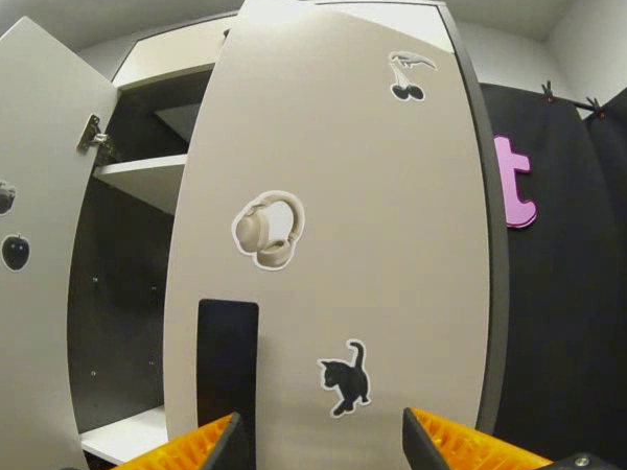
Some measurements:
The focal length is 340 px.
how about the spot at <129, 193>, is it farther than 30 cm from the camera yep
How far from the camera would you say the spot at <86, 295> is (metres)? The spot at <86, 295> sits about 0.393 m away.
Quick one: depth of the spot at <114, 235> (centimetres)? 46.6 cm.
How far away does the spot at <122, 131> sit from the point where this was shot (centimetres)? I'd estimate 45.2 cm.
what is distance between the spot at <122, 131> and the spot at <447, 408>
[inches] Best guess: 23.5 in.
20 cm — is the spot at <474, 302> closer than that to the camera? nope
